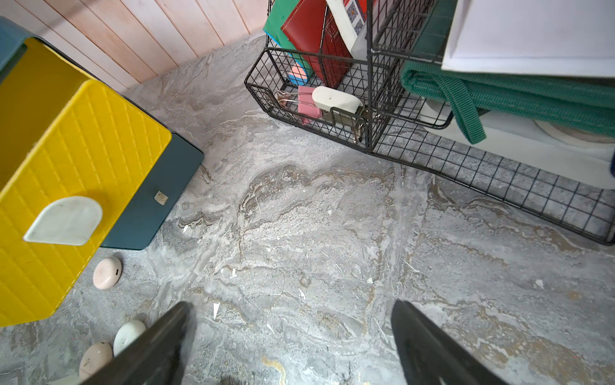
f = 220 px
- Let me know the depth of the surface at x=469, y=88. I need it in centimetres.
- I'd say 16.4 cm.
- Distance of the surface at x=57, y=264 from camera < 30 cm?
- Yes.
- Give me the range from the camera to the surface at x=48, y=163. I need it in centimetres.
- It's 14.3 cm away.
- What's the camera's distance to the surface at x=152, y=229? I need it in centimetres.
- 36.5 cm or so.
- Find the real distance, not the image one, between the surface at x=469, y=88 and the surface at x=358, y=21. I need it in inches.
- Around 5.8 in.
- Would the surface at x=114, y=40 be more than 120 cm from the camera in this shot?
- No.
